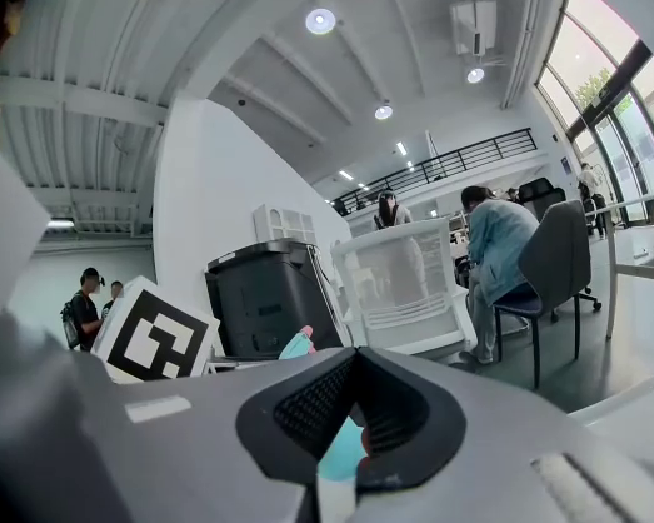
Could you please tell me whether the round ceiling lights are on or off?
The round ceiling lights are on.

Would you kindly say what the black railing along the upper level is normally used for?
It is normally used to keep people from falling off the upper level.

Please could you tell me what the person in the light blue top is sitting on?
The person in the light blue top is sitting on a dark grey chair with thin black legs.

Length of the straight line joining the point seen at (299, 344) and the point at (236, 157)? Answer in metres.
The distance is about 2.90 m.

what is distance of the point seen at (299, 344) to the camera
Answer in metres.
Somewhere near 0.23 m.

